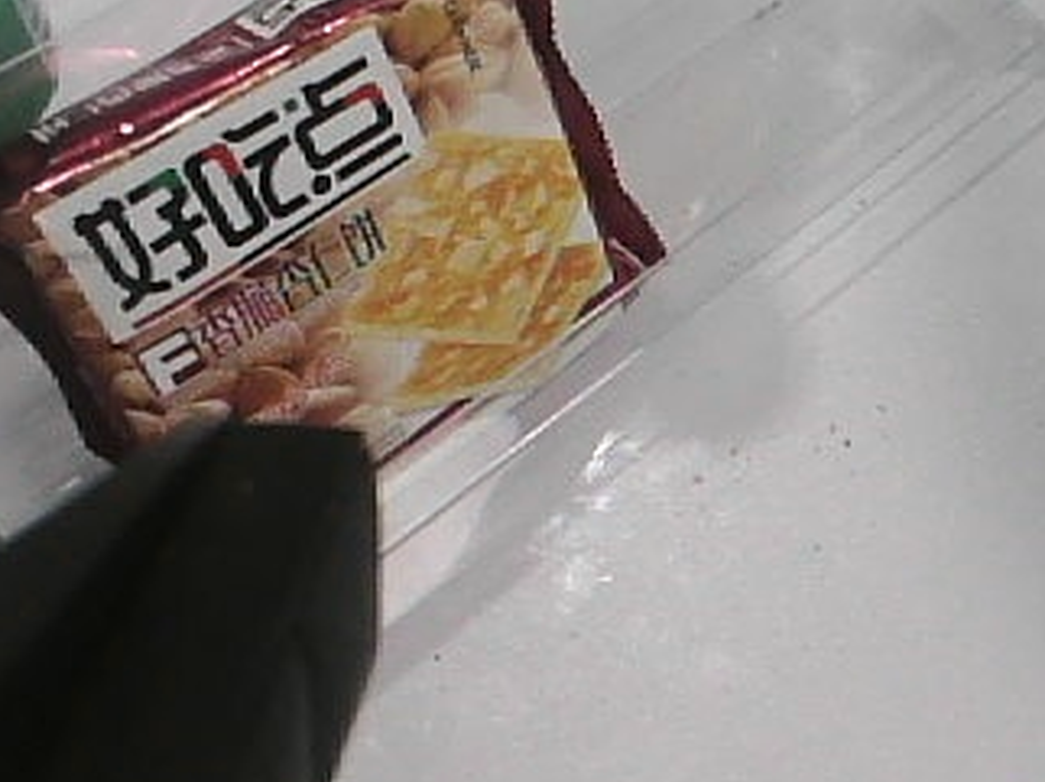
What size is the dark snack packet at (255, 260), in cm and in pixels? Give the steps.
Physical size ≈ 13.8 cm
Opposite edges: (50, 367), (580, 93)
Size in the image = √((580 - 50)² + (367 - 93)²) = 597 px
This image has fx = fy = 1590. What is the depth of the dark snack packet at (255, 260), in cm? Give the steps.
Depth = focal length × physical size / size in the image = 1590 × 13.8 / 597 = 36.8 cm
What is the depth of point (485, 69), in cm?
37.5
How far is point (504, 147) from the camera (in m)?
0.385
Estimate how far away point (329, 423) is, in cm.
38.1
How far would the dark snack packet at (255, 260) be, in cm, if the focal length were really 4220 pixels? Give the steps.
Depth = focal length × physical size / size in the image = 4220 × 13.8 / 597 = 97.5 cm
